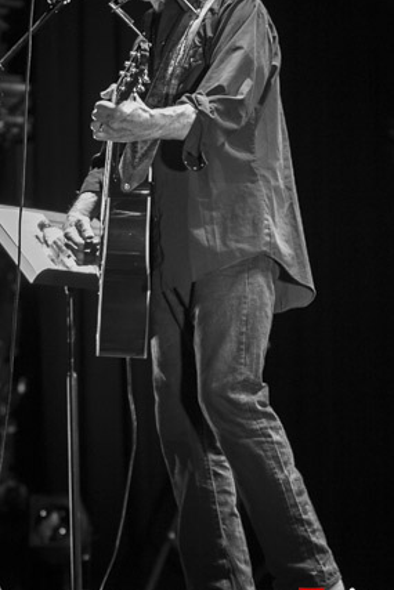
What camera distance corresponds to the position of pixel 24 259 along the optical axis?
5.18m

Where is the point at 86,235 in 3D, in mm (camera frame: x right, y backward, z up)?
(-242, -5193, 130)

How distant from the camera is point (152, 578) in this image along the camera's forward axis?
7345mm

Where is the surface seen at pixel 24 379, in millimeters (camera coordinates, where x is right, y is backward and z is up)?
(-549, -7532, -268)

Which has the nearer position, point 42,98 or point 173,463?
point 173,463

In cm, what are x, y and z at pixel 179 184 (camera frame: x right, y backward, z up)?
(-4, -500, 23)

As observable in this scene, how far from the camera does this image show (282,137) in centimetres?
509

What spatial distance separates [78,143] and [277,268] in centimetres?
276

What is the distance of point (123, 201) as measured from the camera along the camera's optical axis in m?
5.02

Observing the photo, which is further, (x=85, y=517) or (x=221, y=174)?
(x=85, y=517)

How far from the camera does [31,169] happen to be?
7.70 m

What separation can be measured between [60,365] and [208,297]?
270cm

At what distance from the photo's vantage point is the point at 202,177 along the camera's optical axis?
4.90m

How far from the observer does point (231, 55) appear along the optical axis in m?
4.82

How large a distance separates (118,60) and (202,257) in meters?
3.08

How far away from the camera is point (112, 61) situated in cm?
773

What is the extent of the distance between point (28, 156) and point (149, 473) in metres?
1.10

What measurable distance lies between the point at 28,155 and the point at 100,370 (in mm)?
746

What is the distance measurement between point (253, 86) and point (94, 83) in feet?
9.51

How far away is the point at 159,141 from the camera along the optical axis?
4.98 metres
